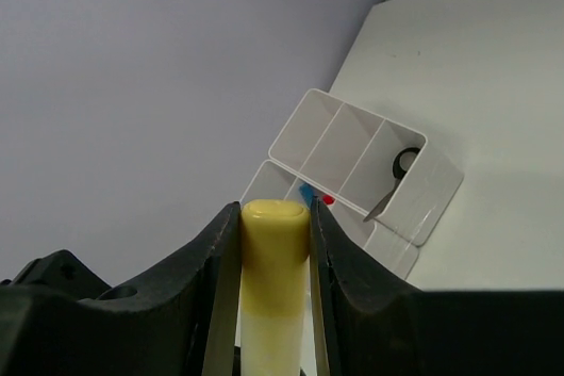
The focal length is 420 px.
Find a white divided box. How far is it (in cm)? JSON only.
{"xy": [335, 146], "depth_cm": 46.1}
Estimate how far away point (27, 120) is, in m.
0.53
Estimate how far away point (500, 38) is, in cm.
48.1
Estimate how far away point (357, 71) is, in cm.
69.3
